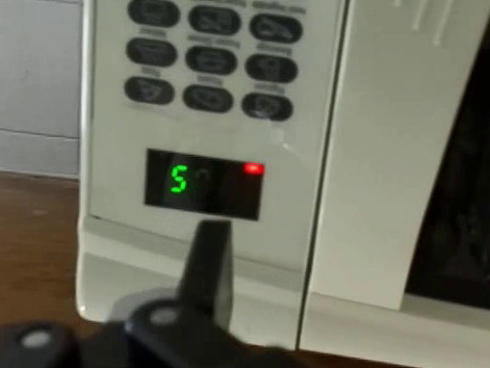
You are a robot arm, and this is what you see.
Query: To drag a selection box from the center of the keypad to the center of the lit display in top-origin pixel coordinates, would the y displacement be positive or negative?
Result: positive
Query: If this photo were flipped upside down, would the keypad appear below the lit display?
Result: yes
